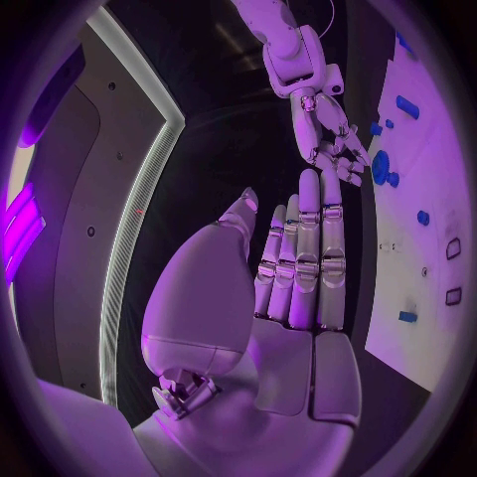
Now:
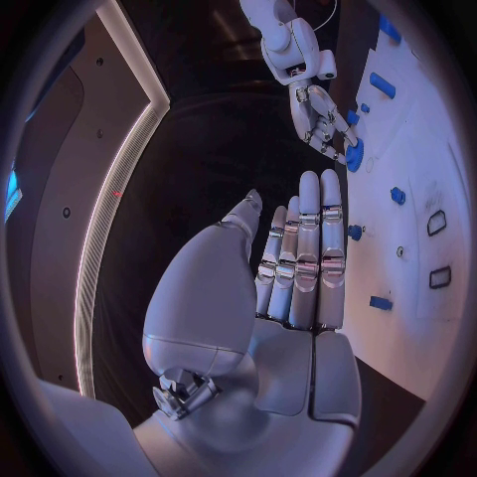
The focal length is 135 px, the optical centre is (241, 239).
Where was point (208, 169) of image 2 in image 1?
[230, 184]
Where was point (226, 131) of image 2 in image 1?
[245, 145]
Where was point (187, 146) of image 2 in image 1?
[207, 162]
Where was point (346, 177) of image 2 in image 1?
[372, 191]
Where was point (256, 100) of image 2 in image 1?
[272, 110]
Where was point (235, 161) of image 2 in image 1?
[257, 175]
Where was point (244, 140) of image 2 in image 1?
[265, 153]
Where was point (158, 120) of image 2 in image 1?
[175, 138]
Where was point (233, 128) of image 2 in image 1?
[251, 141]
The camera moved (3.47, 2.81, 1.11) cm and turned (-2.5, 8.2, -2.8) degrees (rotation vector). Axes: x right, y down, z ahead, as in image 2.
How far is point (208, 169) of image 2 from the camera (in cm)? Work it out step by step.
Same point in image 1: (230, 184)
Lens distortion: too large to triangulate
Depth ≈ 71.5 cm
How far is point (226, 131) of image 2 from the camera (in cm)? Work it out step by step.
Same point in image 1: (245, 145)
Lens distortion: too large to triangulate
Depth ≈ 74.6 cm
